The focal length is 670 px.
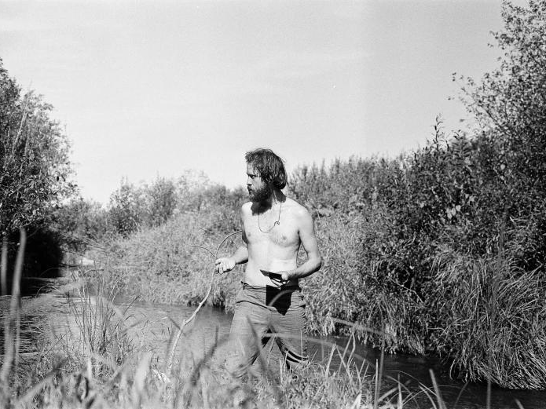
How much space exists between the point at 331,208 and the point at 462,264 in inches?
232

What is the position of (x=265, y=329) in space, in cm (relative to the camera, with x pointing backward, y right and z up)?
(-456, -5, -85)

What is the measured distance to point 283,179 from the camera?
15.4ft

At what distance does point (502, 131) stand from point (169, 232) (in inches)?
493

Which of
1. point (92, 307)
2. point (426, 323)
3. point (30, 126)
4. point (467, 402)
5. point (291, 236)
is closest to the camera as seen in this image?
point (291, 236)

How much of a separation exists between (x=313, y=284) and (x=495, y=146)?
438 centimetres

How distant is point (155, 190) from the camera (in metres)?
36.5

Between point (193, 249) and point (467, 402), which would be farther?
point (193, 249)

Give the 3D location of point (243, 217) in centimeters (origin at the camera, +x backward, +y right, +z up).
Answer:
(-490, -21, -10)

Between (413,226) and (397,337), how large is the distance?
1841 mm

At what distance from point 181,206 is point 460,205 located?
2279 centimetres

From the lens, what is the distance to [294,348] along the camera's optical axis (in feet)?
14.5

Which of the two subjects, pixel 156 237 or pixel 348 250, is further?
pixel 156 237

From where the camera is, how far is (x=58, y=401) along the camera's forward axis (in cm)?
306

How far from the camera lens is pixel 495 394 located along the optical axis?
807 cm

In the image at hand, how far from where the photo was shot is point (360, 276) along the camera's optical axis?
37.9 ft

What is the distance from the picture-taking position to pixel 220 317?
15.2 m

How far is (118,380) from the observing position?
2.86 meters

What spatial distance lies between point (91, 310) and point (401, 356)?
617 centimetres

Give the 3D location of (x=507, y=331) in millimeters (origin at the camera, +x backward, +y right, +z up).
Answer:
(-8063, 2832, -1534)

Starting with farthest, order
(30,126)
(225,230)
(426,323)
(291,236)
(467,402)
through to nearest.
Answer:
(30,126) > (225,230) > (426,323) > (467,402) > (291,236)

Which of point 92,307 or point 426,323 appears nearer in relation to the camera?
point 92,307

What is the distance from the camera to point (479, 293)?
841cm
